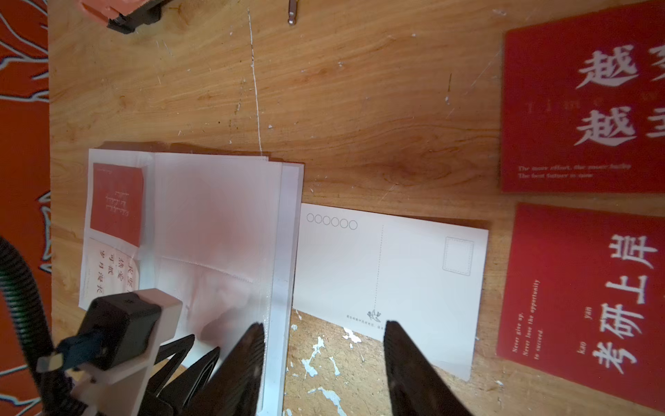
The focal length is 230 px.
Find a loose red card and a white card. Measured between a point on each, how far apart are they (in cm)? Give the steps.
Loose red card: pixel (583, 288), depth ≈ 13.1 cm
White card: pixel (396, 281), depth ≈ 17.6 cm
Difference in the image plane ≈ 9.3 cm
Depth difference = 17.6 - 13.1 = 4.5 cm
Straight-line distance = √(difference in the image plane² + depth difference²) = √(9.3² + 4.5²) = 10.3 cm
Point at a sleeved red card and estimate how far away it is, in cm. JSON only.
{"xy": [117, 201], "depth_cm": 32.4}
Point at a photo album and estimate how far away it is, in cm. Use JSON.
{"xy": [215, 216], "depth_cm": 25.7}
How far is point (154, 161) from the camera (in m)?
0.287
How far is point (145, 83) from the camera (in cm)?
32.1
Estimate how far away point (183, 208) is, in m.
0.276
